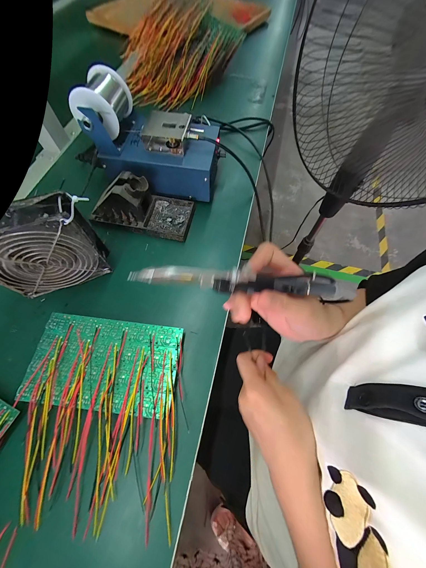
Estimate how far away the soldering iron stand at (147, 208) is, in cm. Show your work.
Edge pixels: (101, 195), (192, 218)
Physical size ≈ 15.0 cm
Size in pixels = √((192 - 101)² + (218 - 195)²) = 94 px
Focal length ≈ 220 px
Depth = focal length × physical size / size in pixels = 220 × 15.0 / 94 = 35.1 cm
